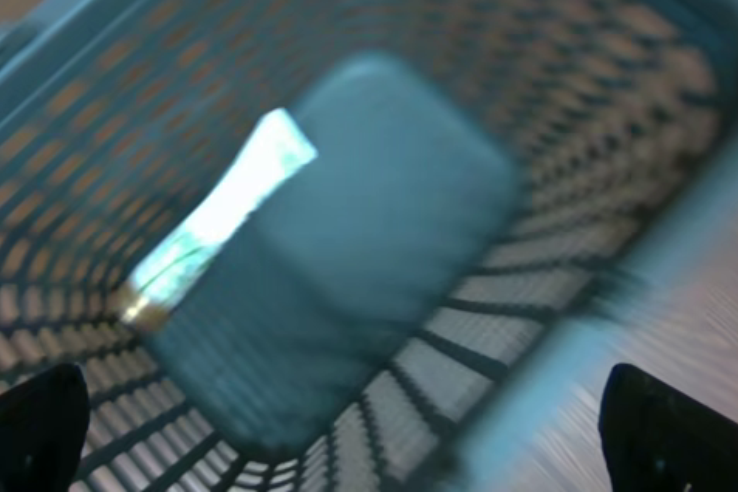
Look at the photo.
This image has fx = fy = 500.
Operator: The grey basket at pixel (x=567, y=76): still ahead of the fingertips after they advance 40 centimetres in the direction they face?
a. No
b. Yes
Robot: a. No
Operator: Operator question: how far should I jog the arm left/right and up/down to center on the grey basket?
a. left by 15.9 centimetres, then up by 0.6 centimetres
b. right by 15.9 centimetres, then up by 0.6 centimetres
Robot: b. right by 15.9 centimetres, then up by 0.6 centimetres
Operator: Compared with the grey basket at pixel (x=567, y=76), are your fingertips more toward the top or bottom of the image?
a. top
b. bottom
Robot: b. bottom
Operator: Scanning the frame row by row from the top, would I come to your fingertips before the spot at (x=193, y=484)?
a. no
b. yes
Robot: b. yes
